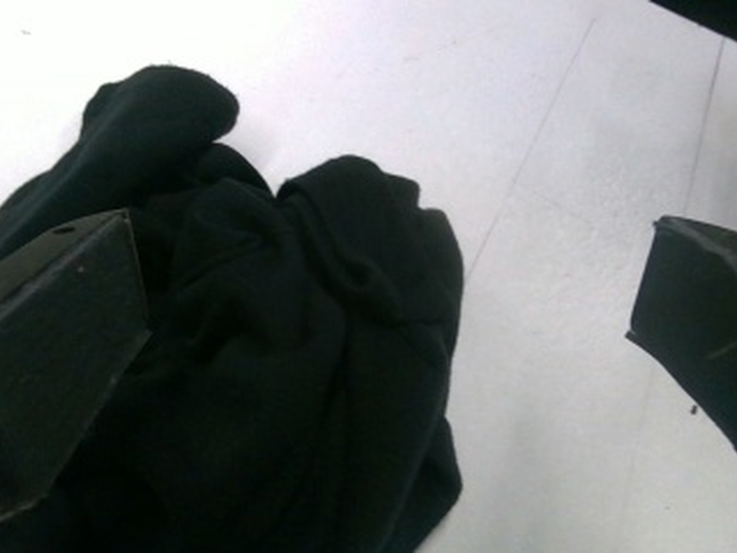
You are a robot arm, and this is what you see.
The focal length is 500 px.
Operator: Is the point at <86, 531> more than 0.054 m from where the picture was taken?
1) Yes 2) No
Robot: 1)
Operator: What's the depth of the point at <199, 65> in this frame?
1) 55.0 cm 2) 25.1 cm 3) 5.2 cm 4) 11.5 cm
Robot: 2)
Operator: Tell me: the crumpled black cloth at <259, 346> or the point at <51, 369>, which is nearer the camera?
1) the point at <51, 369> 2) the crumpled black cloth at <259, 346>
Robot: 1)
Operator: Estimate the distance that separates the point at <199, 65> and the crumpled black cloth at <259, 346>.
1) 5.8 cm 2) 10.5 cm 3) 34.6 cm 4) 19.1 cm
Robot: 4)
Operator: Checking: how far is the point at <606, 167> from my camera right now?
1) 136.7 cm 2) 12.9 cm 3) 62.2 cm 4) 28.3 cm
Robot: 4)
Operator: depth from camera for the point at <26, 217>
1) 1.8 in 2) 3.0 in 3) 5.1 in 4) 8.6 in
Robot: 3)
